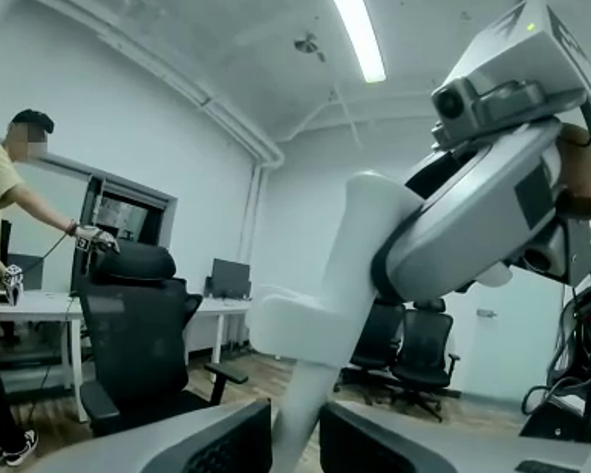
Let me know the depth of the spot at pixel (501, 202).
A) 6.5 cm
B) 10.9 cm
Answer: A)
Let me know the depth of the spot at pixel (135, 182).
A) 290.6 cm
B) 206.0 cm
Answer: B)
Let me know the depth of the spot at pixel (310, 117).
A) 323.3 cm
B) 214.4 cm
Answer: A)
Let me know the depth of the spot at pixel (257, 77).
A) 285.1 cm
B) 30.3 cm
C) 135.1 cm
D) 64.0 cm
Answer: A)
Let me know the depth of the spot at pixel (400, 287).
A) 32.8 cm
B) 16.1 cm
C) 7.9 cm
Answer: C)
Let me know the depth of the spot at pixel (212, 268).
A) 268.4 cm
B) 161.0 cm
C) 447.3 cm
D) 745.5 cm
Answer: A)
